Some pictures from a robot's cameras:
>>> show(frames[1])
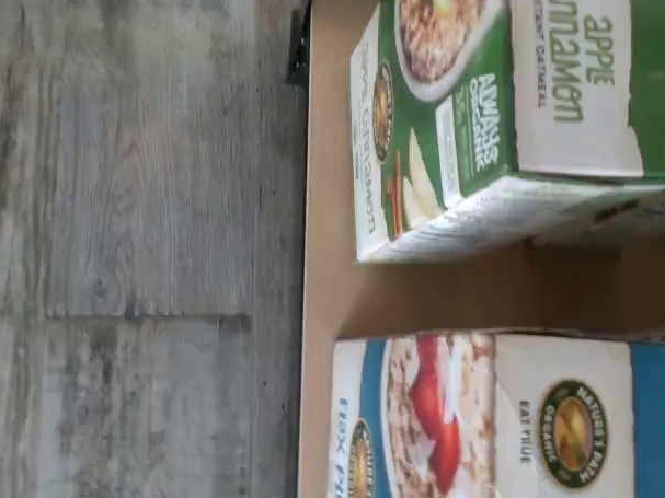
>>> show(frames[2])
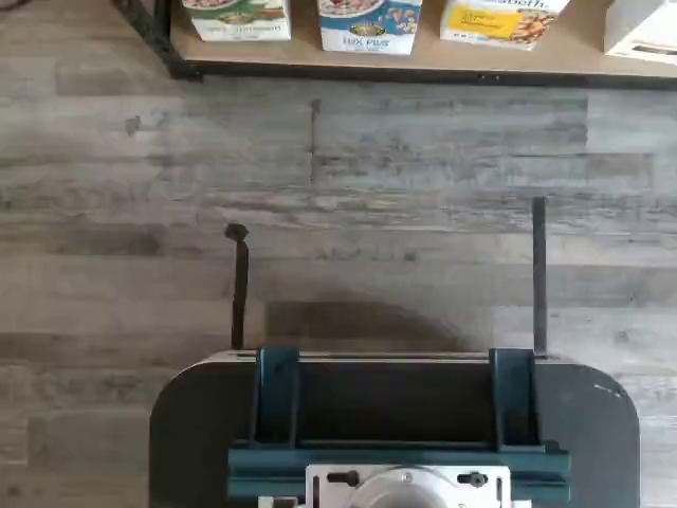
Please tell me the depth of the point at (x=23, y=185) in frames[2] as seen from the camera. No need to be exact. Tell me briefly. 100 cm.
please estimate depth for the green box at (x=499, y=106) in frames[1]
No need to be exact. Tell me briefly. Around 20 cm.
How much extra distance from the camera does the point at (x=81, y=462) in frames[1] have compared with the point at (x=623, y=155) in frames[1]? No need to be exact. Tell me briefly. Around 22 cm deeper.
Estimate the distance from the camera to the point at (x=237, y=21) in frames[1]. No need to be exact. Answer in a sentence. The camera is 49 cm from the point at (x=237, y=21) in frames[1].
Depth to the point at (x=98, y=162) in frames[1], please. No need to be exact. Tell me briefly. Roughly 46 cm from the viewpoint.
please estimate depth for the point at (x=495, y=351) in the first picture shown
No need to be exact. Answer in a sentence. The depth is 18 cm.
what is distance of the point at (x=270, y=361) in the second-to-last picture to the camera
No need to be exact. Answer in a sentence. It's about 45 cm away.
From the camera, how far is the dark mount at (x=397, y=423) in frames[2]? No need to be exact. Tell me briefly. Somewhere near 66 cm.
